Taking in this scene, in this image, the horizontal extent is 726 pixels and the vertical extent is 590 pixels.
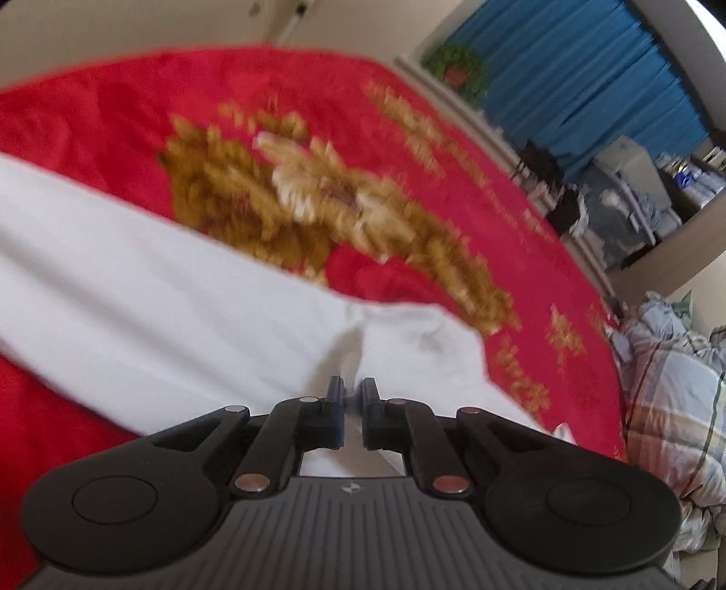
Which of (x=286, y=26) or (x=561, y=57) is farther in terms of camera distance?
(x=561, y=57)

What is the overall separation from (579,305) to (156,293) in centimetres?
117.5

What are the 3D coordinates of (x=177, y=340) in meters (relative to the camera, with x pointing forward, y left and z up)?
(0.162, 0.094, -0.020)

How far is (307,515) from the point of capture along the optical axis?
51 millimetres

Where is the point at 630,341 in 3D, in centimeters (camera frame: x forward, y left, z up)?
(105.1, -114.9, -16.0)

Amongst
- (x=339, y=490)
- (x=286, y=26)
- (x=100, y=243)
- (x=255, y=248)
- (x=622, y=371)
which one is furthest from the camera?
(x=286, y=26)

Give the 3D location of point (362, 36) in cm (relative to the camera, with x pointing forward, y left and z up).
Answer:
(139.0, -4.5, 142.0)

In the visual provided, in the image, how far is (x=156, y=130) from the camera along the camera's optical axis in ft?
0.78

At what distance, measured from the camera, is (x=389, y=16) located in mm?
1280

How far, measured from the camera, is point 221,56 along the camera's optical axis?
0.40m

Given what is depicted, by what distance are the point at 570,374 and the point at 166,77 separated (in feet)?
2.69

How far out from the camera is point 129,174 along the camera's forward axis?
201 mm

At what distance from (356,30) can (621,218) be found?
1876 mm

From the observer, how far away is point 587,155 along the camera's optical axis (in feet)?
6.08

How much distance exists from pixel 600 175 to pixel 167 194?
243.7 centimetres

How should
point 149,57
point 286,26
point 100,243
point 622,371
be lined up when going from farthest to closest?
point 286,26
point 622,371
point 149,57
point 100,243

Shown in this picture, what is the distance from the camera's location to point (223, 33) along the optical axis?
3.945ft

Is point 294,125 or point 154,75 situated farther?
point 294,125

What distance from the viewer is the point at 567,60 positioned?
1.50 m

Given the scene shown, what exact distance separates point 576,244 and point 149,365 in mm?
2167

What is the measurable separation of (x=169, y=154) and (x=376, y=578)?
305mm

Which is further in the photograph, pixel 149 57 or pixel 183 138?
pixel 149 57

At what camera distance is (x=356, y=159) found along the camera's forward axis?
0.45m
